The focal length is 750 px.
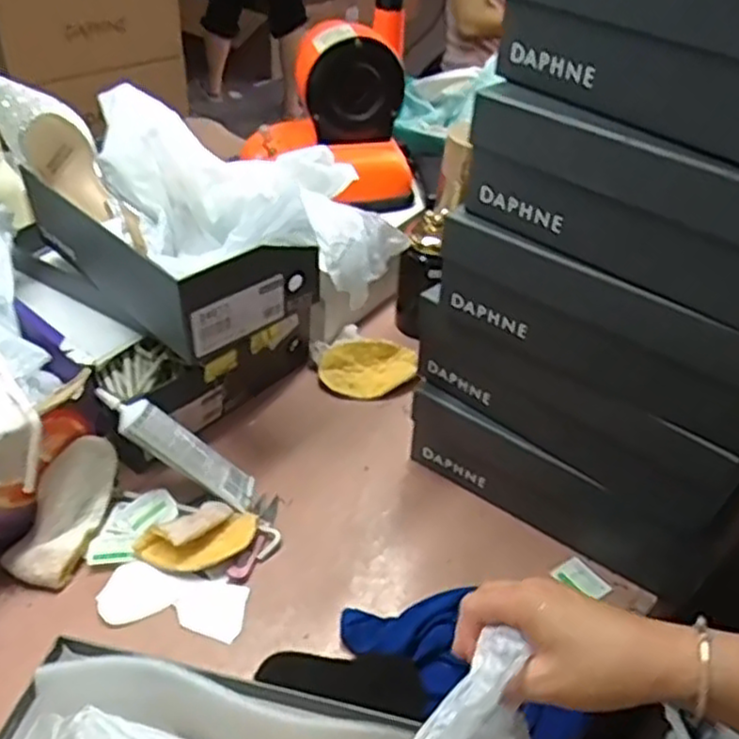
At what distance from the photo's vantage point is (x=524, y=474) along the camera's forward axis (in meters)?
0.697

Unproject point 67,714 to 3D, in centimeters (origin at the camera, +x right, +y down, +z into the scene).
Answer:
(-19.6, 22.4, 48.4)

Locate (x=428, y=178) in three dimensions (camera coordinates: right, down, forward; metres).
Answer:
(0.079, -0.257, 1.001)

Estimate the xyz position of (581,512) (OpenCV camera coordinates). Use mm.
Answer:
(192, 130, 674)

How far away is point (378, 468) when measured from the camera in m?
0.769

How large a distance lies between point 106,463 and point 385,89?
0.541m

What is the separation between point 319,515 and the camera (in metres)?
0.731

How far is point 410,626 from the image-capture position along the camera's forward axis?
0.611 m

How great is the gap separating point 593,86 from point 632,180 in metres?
0.071

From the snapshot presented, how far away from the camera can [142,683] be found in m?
0.499

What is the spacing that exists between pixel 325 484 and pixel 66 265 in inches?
14.11

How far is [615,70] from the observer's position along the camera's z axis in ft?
1.583

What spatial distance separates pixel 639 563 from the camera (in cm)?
66.1

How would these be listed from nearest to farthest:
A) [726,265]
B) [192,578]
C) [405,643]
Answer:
[726,265] < [405,643] < [192,578]

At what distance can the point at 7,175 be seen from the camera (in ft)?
2.778

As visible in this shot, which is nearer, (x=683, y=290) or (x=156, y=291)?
(x=683, y=290)

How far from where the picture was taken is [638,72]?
0.470m

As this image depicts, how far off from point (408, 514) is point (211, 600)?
0.200 m

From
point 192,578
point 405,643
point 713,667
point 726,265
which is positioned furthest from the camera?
point 192,578

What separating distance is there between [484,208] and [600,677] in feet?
1.135

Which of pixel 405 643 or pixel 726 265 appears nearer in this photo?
pixel 726 265

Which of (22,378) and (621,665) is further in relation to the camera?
(22,378)

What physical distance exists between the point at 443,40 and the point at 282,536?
5.226ft
